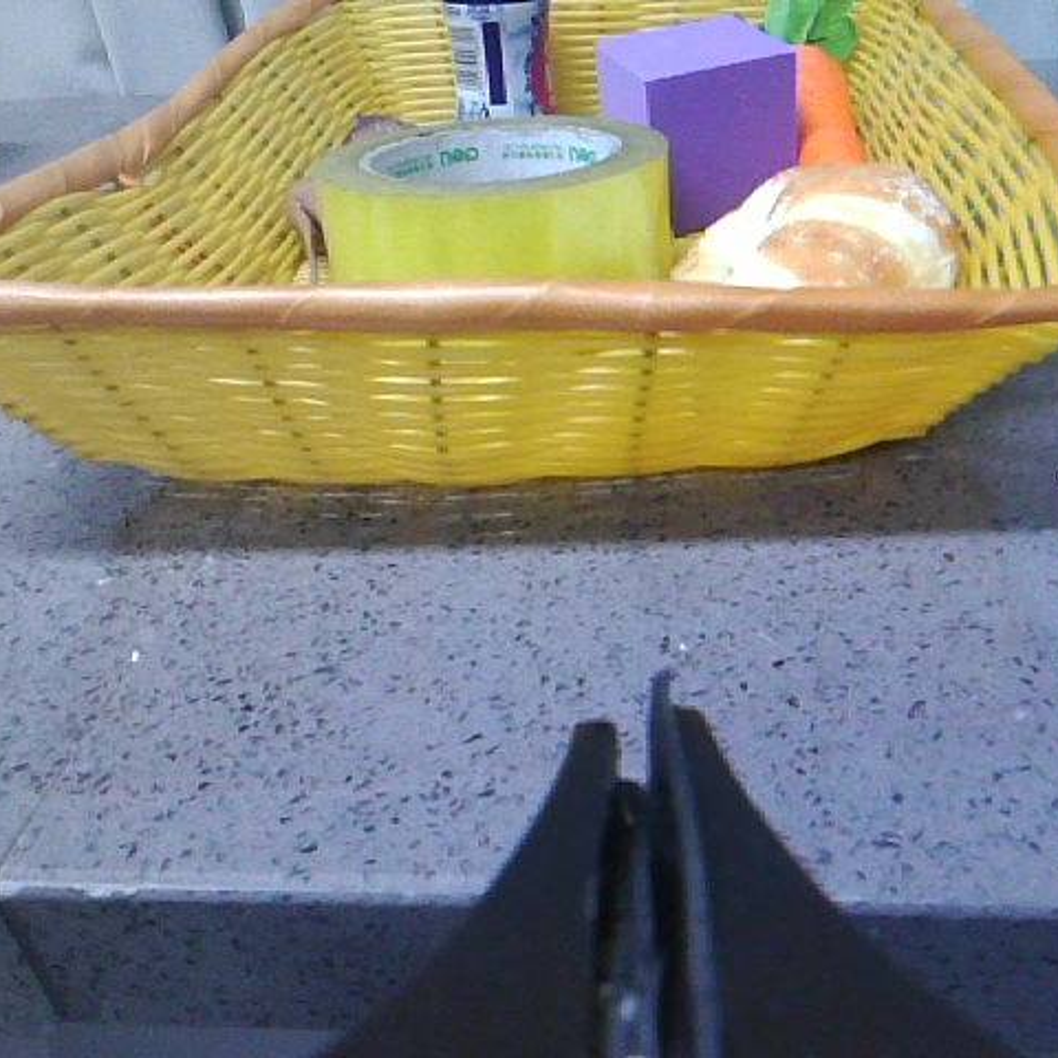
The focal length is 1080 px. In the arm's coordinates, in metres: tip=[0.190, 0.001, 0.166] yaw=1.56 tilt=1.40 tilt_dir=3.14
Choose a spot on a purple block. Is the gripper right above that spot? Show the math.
Purple block: pixel (708, 82)
Going straight down, the gripper lands: below the picture
Gap right in the picture ≈ 0.030 m
Gap up in the picture ≈ 0.329 m
Picture right, in the arm's axes = (cos(yaw), sin(yaw)) = (cos(1.56), sin(1.56)) = (0.011, 1.000)
Picture up, in the arm's axes = (-sin(yaw), cos(yaw)) = (-1.000, 0.011)
Move = gap right * picture right + gap up * picture up = 0.030 * (0.011, 1.000) + 0.329 * (-1.000, 0.011) = (-0.329, 0.034) m
Target = tip + move = (0.190, 0.001) + (-0.329, 0.034) = (-0.139, 0.035) m
Distance to move = sqrt((-0.329)^2 + 0.034^2) = 0.331 m
Lined up (within 0.02 m)? 0.331 >= 0.02, so no
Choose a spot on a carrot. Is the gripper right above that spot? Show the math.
Carrot: pixel (832, 137)
Going straight down, the gripper lands: below the picture
Gap right in the picture ≈ 0.077 m
Gap up in the picture ≈ 0.342 m
Picture right, in the arm's axes = (cos(yaw), sin(yaw)) = (cos(1.56), sin(1.56)) = (0.011, 1.000)
Picture up, in the arm's axes = (-sin(yaw), cos(yaw)) = (-1.000, 0.011)
Move = gap right * picture right + gap up * picture up = 0.077 * (0.011, 1.000) + 0.342 * (-1.000, 0.011) = (-0.341, 0.081) m
Target = tip + move = (0.190, 0.001) + (-0.341, 0.081) = (-0.151, 0.082) m
Distance to move = sqrt((-0.341)^2 + 0.081^2) = 0.350 m
Lined up (within 0.02 m)? 0.350 >= 0.02, so no
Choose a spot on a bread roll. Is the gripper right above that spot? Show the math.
Bread roll: pixel (821, 225)
Going straight down, the gripper lands: below the picture
Gap right in the picture ≈ 0.051 m
Gap up in the picture ≈ 0.204 m
Picture right, in the arm's axes = (cos(yaw), sin(yaw)) = (cos(1.56), sin(1.56)) = (0.011, 1.000)
Picture up, in the arm's axes = (-sin(yaw), cos(yaw)) = (-1.000, 0.011)
Move = gap right * picture right + gap up * picture up = 0.051 * (0.011, 1.000) + 0.204 * (-1.000, 0.011) = (-0.203, 0.053) m
Target = tip + move = (0.190, 0.001) + (-0.203, 0.053) = (-0.013, 0.054) m
Distance to move = sqrt((-0.203)^2 + 0.053^2) = 0.210 m
Lined up (within 0.02 m)? 0.210 >= 0.02, so no
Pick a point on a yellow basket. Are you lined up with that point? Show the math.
Yellow basket: pixel (111, 296)
Going straight down, the gripper lands: below the picture
Gap right in the picture ≈ -0.111 m
Gap up in the picture ≈ 0.140 m
Picture right, in the arm's axes = (cos(yaw), sin(yaw)) = (cos(1.56), sin(1.56)) = (0.011, 1.000)
Picture up, in the arm's axes = (-sin(yaw), cos(yaw)) = (-1.000, 0.011)
Move = gap right * picture right + gap up * picture up = -0.111 * (0.011, 1.000) + 0.140 * (-1.000, 0.011) = (-0.141, -0.109) m
Target = tip + move = (0.190, 0.001) + (-0.141, -0.109) = (0.049, -0.108) m
Distance to move = sqrt((-0.141)^2 + (-0.109)^2) = 0.178 m
Lined up (within 0.02 m)? 0.178 >= 0.02, so no
